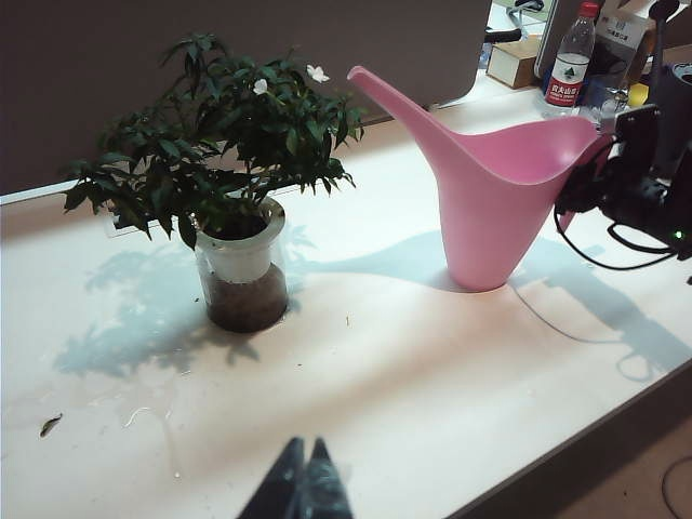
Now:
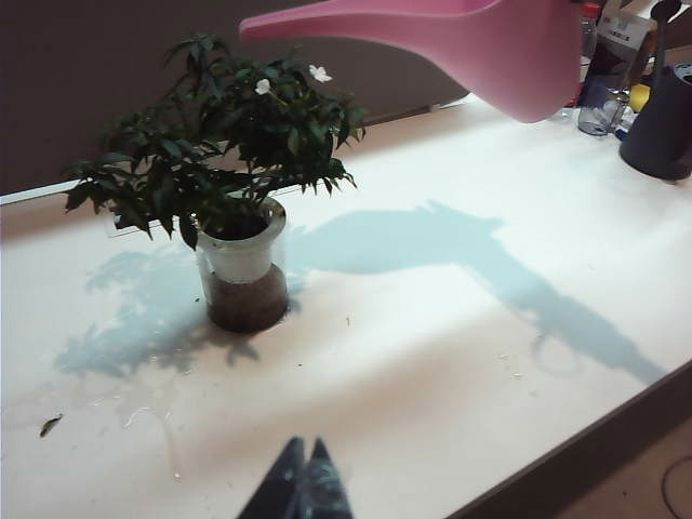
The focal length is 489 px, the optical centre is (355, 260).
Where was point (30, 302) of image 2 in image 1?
[30, 302]
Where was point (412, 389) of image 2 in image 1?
[411, 389]
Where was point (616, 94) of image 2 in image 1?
[615, 94]
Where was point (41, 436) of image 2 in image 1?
[41, 435]
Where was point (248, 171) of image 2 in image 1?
[246, 171]
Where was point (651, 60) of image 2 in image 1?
[650, 59]
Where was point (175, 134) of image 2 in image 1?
[174, 134]
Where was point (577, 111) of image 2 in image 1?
[576, 111]
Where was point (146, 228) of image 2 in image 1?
[145, 228]
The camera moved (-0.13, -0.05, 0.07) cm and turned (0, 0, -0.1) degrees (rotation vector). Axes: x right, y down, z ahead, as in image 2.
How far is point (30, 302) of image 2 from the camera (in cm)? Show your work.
In image 1: (30, 302)
Lens distortion: small
With the camera's turn undone = (30, 302) rotated by (0, 0, 0.1) degrees = (30, 301)
Disparity in y = 301 − 302 = -1 px, too small to triangulate
Estimated depth ≈ 62.3 cm
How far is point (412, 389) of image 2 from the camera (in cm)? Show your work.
In image 1: (411, 389)
Lens distortion: small
With the camera's turn undone = (411, 389) rotated by (0, 0, 0.1) degrees = (411, 389)
Disparity in x = 411 − 412 = -1 px, too small to triangulate
Estimated depth ≈ 55.0 cm
